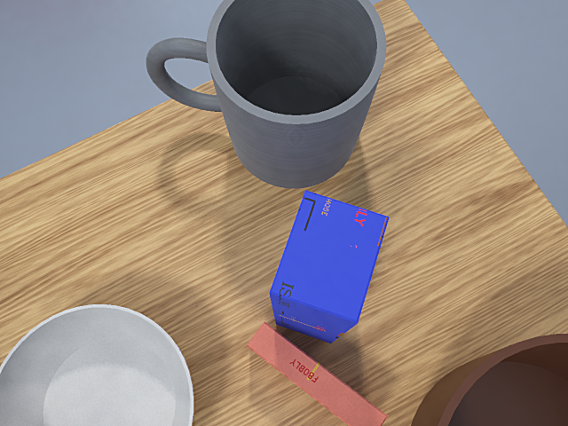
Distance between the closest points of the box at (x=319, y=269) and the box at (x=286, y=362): 4mm
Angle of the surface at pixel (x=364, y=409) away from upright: 90°
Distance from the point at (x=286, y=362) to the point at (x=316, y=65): 183mm
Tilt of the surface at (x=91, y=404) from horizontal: 0°
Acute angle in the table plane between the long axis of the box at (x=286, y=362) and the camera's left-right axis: 37°
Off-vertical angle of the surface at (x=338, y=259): 90°
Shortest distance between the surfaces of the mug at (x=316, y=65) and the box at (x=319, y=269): 42mm
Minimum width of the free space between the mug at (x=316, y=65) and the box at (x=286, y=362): 85mm
